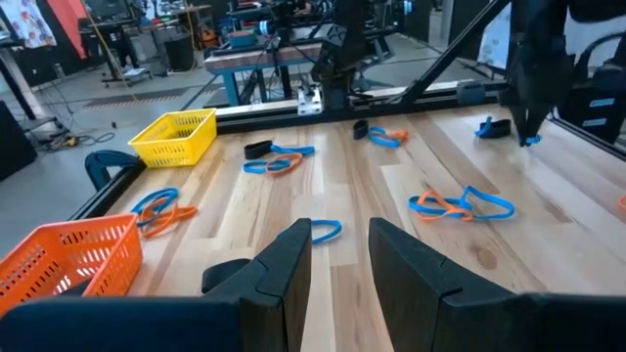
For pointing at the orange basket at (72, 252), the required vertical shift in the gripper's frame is down.
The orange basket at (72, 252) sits 0.379 meters from the gripper's fingertips.
